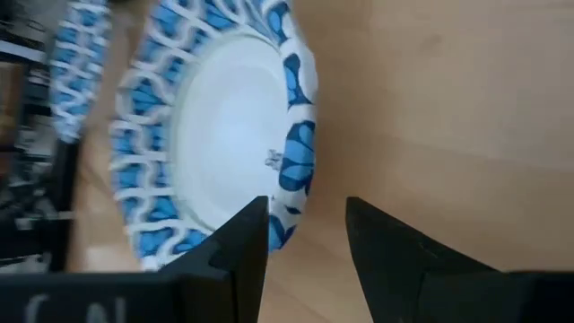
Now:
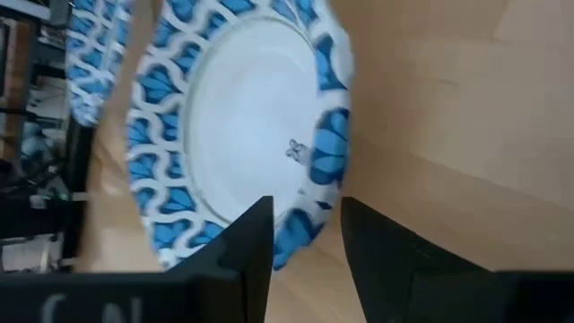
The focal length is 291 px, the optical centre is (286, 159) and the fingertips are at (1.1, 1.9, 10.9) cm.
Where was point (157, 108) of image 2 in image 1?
[143, 119]
